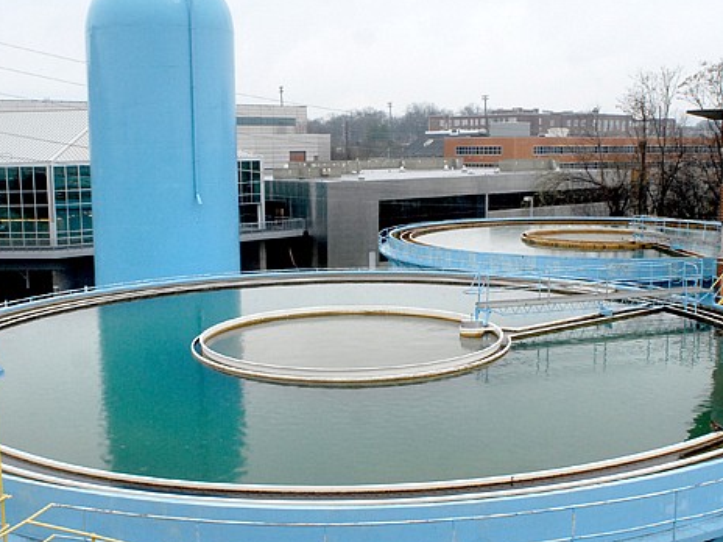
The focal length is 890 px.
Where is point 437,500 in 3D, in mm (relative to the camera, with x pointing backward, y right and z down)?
(-10337, 871, 2648)

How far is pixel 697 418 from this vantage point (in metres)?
13.5

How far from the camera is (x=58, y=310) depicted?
22.1 metres

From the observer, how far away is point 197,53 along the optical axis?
2554 cm

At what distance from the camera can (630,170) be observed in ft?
180

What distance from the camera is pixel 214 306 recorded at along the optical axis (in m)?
22.9

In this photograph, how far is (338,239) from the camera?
154ft

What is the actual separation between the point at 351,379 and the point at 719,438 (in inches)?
239

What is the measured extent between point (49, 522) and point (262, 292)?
14939 mm

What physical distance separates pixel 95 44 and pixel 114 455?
16388 millimetres

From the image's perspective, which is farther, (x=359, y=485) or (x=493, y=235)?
(x=493, y=235)

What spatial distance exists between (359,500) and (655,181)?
45.8 metres

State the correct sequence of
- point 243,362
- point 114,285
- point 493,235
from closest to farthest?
point 243,362
point 114,285
point 493,235

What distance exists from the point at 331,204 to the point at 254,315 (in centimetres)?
2559

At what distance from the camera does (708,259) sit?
2562 centimetres

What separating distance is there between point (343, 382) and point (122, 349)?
215 inches

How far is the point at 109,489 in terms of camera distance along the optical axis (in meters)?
10.5

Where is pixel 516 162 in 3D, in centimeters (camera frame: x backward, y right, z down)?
(-6518, 1135, -793)

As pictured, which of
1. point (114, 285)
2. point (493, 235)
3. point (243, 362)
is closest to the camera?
point (243, 362)

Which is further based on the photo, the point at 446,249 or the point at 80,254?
the point at 80,254

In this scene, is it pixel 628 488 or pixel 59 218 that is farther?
pixel 59 218

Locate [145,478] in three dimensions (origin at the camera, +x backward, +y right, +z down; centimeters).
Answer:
(-1111, -267, 258)

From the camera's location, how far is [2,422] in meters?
13.7
